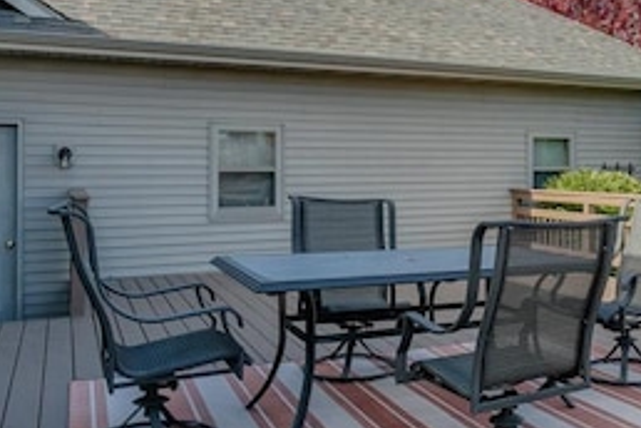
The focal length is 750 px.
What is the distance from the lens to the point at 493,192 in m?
9.50

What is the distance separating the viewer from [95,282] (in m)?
3.28

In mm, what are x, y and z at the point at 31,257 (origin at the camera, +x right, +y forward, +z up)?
(-2613, 8003, -389)

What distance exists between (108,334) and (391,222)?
7.61ft

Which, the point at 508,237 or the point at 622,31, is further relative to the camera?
the point at 622,31

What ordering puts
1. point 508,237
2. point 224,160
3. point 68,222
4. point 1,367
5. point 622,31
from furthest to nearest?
point 622,31
point 224,160
point 1,367
point 68,222
point 508,237

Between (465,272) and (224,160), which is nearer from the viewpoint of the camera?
(465,272)

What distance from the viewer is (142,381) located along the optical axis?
10.6 feet

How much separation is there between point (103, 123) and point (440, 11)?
4.64 metres

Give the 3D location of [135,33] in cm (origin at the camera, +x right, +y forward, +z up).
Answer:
(-171, 788, 177)

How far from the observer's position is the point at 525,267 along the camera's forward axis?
2623 millimetres

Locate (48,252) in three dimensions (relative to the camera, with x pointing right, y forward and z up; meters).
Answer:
(-2.48, 8.06, -0.35)

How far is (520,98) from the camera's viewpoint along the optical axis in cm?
951

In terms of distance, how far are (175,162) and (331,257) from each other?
4.44 metres

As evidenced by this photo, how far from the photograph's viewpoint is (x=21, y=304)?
798 centimetres

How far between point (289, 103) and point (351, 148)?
869 mm

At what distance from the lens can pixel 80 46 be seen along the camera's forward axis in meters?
7.61

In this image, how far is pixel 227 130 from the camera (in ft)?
28.1

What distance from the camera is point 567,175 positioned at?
29.3 feet

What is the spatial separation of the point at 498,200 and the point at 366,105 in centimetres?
213

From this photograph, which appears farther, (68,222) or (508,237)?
(68,222)

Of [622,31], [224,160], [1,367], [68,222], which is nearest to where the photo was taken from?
[68,222]

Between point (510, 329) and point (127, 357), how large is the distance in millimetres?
1634
